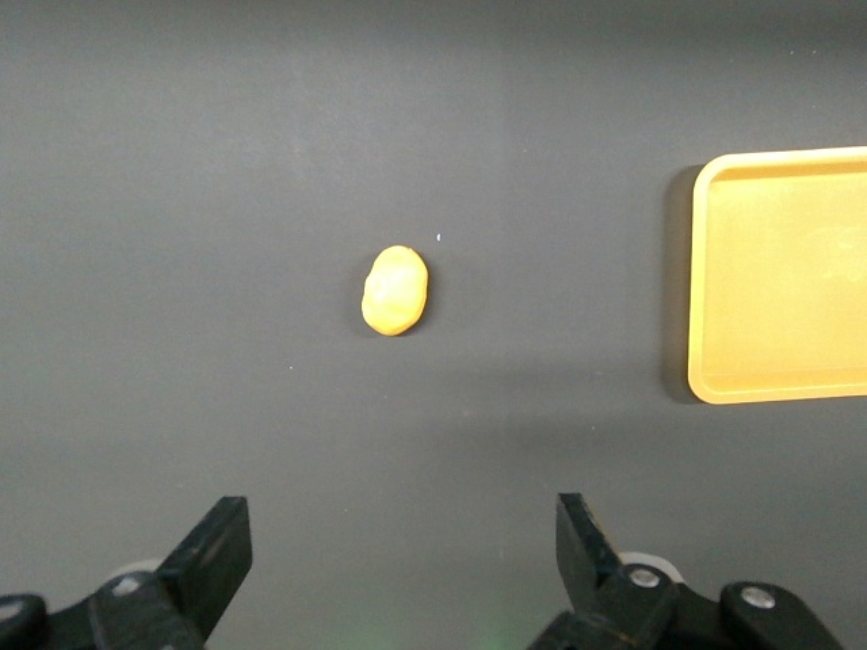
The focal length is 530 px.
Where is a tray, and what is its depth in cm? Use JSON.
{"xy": [778, 294], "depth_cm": 57.0}
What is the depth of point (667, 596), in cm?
9.9
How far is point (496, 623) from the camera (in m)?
0.646
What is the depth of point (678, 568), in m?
0.635
